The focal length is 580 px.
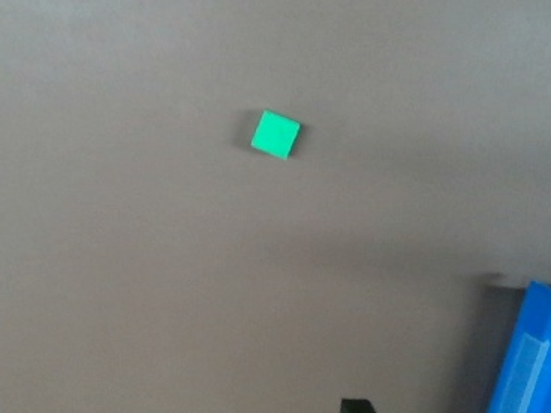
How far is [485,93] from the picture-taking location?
1.899 feet

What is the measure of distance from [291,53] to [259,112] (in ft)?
0.21

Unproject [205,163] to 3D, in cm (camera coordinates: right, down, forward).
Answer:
(-7.1, -4.3, 58.4)

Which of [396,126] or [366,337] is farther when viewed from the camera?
[366,337]

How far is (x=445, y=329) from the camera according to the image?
627 millimetres

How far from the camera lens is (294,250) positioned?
605 mm

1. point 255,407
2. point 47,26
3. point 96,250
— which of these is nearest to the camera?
point 47,26

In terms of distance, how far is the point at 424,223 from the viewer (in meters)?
0.60

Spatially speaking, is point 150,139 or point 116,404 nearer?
point 150,139

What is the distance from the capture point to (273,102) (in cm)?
57.5

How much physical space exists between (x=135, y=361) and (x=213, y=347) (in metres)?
0.09

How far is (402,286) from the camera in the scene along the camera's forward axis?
0.62m

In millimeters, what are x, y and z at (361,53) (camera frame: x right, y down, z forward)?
(80, -146, 569)

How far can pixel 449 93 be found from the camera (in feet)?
1.90

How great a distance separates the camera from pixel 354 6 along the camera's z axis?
0.56 meters

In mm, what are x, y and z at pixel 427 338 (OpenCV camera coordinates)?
(157, 139, 628)

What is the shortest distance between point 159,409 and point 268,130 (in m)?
0.33

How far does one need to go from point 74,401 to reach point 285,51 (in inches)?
17.48

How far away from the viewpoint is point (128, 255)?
0.60 metres

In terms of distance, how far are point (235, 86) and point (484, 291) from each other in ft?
1.08

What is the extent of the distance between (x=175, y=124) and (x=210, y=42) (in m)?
0.09

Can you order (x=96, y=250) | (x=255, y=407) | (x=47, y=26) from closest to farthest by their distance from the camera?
(x=47, y=26)
(x=96, y=250)
(x=255, y=407)

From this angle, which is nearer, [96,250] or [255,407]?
[96,250]
